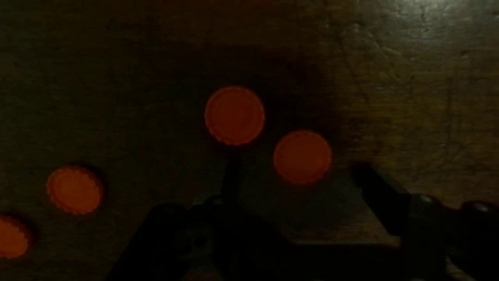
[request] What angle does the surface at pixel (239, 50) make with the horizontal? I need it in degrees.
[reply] 0 degrees.
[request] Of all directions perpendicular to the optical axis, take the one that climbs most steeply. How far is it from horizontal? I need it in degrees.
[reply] 24 degrees.
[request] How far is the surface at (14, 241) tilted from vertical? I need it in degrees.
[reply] 87 degrees.
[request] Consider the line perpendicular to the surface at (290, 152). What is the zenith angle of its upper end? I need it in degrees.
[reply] 8 degrees.
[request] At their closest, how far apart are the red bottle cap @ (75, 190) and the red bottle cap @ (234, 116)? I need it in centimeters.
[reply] 8 cm.
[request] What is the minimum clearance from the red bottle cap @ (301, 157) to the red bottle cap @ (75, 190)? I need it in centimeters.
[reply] 10 cm.
